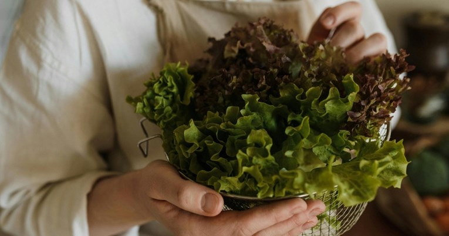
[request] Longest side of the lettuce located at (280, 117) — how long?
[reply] 0.246 m
